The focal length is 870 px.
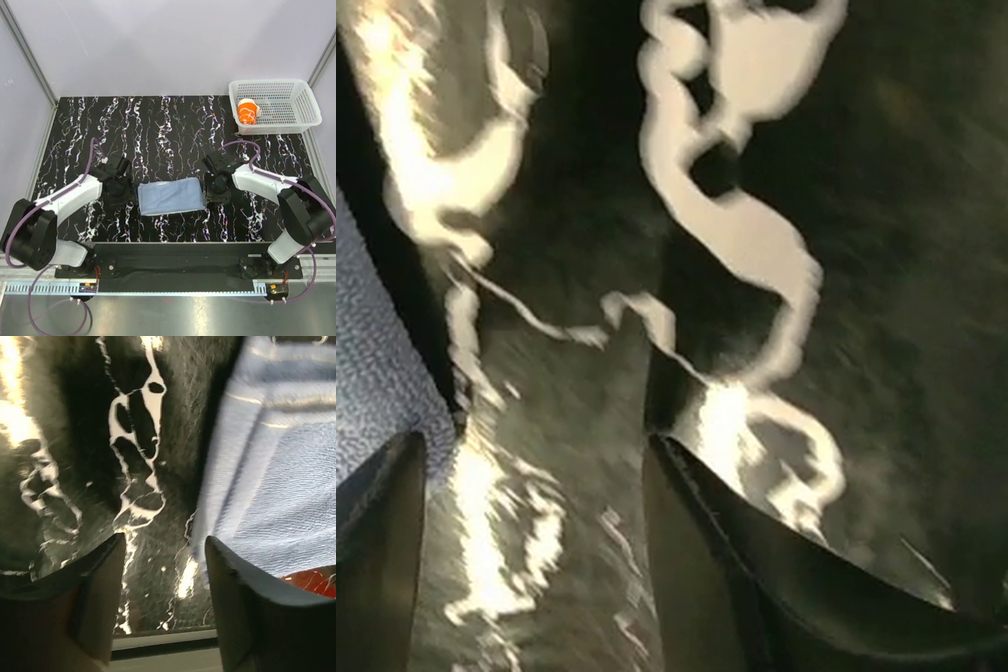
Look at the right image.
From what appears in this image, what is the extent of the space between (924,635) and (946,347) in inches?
2.97

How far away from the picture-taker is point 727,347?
0.142 meters

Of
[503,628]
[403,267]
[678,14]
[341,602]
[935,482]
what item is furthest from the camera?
[503,628]

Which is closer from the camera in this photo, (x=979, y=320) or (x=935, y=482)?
(x=979, y=320)

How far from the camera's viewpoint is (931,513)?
0.534 ft

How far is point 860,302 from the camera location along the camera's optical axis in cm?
13.6

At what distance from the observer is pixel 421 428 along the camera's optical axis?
151 millimetres

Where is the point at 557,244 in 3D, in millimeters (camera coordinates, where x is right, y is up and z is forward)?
(-18, 14, 132)

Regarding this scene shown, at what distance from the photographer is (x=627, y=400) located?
0.150m

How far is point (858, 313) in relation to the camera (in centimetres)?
13.7

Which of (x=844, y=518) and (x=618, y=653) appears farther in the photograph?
(x=618, y=653)

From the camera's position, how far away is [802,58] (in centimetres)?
11.4

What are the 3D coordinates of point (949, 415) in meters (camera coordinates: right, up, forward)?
(0.044, -0.013, 0.148)

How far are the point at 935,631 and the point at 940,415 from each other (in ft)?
0.262

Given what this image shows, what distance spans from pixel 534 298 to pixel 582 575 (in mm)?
71

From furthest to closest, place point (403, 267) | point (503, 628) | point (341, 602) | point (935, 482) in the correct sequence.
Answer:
point (503, 628), point (935, 482), point (403, 267), point (341, 602)

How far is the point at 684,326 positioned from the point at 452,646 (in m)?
0.111

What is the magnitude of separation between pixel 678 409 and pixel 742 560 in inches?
2.33

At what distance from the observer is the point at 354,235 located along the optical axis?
0.420 feet

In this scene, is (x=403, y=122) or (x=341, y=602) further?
(x=403, y=122)

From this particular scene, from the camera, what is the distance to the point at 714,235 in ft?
0.427

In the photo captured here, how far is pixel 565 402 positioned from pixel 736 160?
0.054m

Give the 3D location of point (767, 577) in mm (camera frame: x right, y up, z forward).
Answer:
(9, -24, 88)
